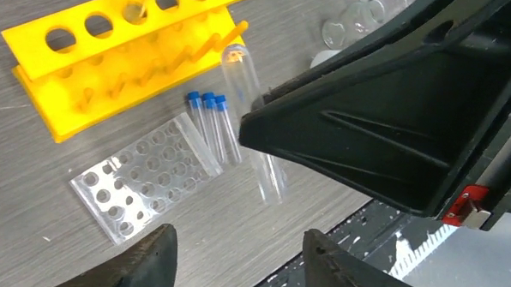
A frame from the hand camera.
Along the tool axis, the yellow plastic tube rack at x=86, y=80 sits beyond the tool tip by 228 millimetres.
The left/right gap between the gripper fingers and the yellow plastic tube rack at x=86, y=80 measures 151 millimetres to the left.
